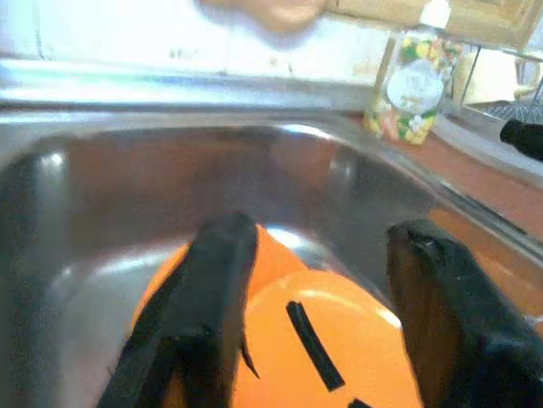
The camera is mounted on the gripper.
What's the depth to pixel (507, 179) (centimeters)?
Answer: 42.0 centimeters.
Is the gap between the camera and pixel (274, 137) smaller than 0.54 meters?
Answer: Yes.
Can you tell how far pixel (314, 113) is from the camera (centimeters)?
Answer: 45.8 centimeters.
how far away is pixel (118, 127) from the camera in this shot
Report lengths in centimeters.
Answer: 33.6 centimeters.
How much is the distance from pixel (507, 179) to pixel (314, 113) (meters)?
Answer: 0.231 meters.
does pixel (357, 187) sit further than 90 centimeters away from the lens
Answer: No.
